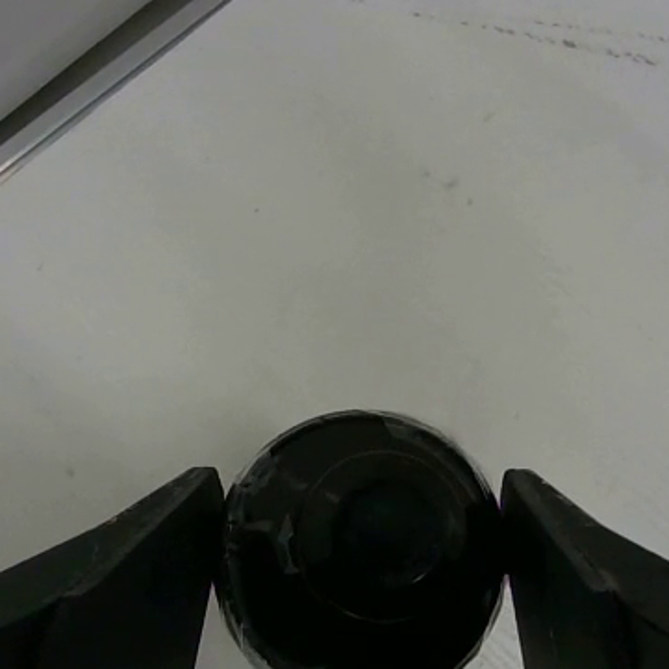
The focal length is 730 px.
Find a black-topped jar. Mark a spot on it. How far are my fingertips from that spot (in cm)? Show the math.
Where the fingertips would meet: at (359, 487), depth ~ 14.9 cm
Black-topped jar: at (360, 580), depth ~ 12.5 cm
Forward = object depth - fingertip depth = 12.5 - 14.9 = -2.4 cm
Right of the fingertips ~ 0.1 cm
Down from the fingertips ~ 1.3 cm
Distance = sqrt(forward**2 + right**2 + down**2) = sqrt((-2.4)**2 + 0.1**2 + 1.3**2) = 2.7 cm
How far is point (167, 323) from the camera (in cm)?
26.2
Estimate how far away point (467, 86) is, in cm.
30.0
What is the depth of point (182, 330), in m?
0.26
